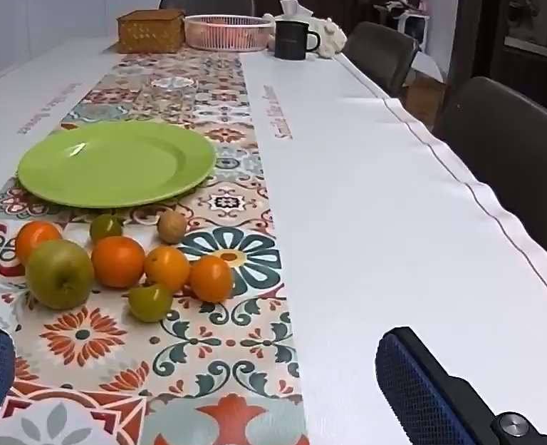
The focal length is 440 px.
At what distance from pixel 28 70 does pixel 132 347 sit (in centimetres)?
88.5

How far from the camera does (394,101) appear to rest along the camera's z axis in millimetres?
797

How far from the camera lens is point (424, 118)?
2.18 m

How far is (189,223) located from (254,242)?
0.206 ft

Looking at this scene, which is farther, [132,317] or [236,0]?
[236,0]

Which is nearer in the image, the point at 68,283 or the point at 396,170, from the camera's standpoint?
the point at 68,283

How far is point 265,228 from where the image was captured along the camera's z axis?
1.316 ft

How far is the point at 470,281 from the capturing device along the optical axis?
362mm

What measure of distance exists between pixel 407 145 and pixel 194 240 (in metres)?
0.39

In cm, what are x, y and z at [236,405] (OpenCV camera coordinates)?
(-1.8, 10.6, 23.9)

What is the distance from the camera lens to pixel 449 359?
28.4 centimetres

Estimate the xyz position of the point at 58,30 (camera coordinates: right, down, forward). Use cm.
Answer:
(-105.9, -97.4, 186.8)

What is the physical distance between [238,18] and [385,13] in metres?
1.27

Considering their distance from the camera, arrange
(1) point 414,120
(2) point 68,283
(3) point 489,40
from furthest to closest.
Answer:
(3) point 489,40 → (1) point 414,120 → (2) point 68,283

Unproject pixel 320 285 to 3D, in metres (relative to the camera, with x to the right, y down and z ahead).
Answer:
(0.037, 0.049, 0.340)

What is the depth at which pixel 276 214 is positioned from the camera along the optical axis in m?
0.42

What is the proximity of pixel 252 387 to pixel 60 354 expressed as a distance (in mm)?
123

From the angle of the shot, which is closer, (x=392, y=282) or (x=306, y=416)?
(x=306, y=416)

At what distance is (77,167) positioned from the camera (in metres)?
0.46

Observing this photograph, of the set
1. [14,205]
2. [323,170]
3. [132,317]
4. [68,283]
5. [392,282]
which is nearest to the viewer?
[68,283]

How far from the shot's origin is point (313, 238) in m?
0.40

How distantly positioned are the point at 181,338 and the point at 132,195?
172 millimetres

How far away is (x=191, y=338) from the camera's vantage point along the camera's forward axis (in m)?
0.28
